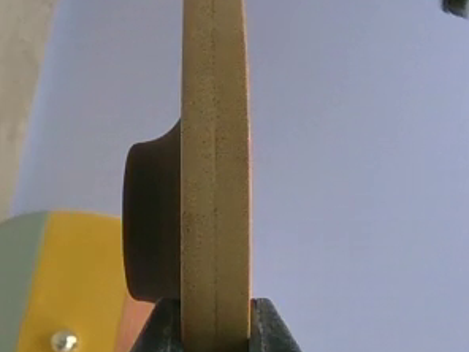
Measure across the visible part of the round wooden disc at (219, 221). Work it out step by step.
Real size ≈ 1.1 cm
Endpoints: (181, 221), (249, 221)
Size in the image = 249 - 181 = 68 px
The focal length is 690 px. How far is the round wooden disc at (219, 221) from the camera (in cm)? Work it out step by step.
Distance from the camera = focal length * real size / size in the image = 690 * 1.1 / 68 = 11.2 cm
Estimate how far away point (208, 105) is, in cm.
11.4
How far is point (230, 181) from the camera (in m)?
0.112
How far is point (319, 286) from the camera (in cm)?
76.2
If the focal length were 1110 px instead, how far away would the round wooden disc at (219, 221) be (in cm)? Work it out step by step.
Distance from the camera = focal length * real size / size in the image = 1110 * 1.1 / 68 = 18.0 cm
